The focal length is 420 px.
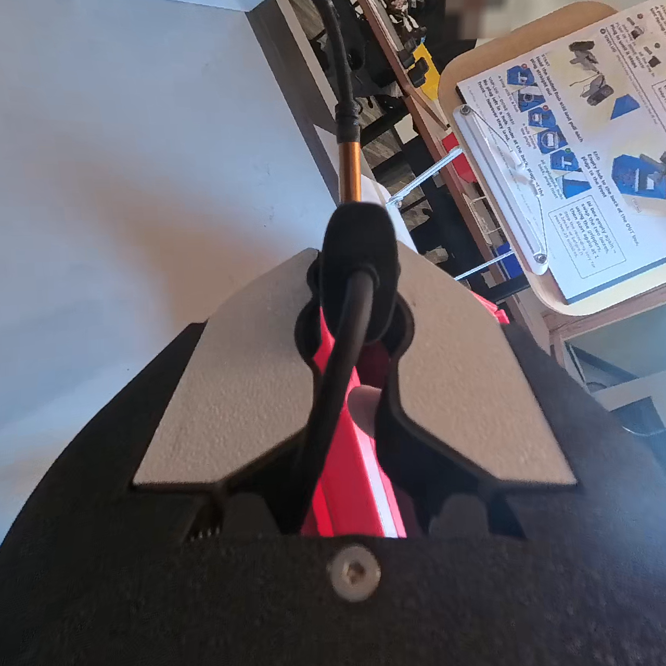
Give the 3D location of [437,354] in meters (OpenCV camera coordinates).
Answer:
(0.022, 0.004, 0.086)

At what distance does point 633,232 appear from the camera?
433 millimetres

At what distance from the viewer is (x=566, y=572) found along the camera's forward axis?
2.07 inches

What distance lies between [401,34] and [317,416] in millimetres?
2658

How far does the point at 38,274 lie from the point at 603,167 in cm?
52.6

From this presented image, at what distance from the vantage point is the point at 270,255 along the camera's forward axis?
1.024 feet

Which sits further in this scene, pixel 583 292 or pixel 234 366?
pixel 583 292

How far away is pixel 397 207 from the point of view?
1.942ft

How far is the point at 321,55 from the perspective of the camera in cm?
200.3

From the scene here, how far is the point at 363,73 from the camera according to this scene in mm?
1720

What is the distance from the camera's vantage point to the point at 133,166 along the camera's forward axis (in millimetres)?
234

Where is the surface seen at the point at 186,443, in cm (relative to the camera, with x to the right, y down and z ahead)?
(-2.4, 1.7, 7.3)

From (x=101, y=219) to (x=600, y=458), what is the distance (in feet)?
0.723

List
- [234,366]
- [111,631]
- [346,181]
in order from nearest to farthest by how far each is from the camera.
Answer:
[111,631], [234,366], [346,181]

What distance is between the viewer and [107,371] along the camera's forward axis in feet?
0.601

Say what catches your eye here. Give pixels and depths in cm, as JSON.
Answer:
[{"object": "orange plug", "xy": [349, 169], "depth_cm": 11.7}]

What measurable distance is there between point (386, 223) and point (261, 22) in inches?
21.73

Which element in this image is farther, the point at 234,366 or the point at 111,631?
the point at 234,366
